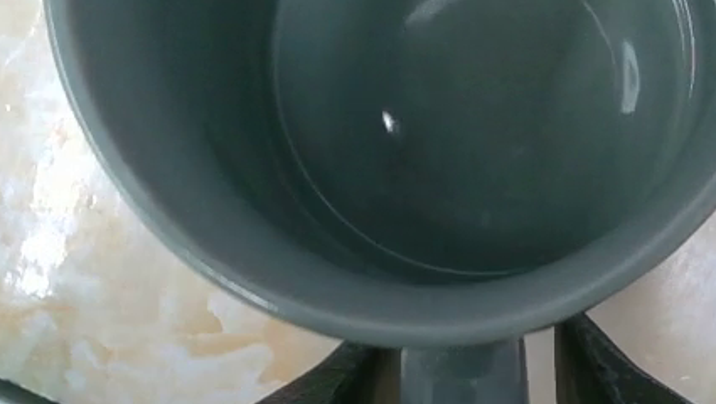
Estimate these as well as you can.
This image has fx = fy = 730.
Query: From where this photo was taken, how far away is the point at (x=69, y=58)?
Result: 10.2 centimeters or so.
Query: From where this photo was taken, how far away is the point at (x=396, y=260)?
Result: 16.4 centimeters or so.
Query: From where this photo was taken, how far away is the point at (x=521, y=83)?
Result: 16.2 centimeters or so.
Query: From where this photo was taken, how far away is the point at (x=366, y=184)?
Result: 17.0 centimeters or so.
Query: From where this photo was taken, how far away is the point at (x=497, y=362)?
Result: 11.4 centimeters or so.
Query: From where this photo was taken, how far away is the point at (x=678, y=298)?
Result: 16.5 centimeters or so.
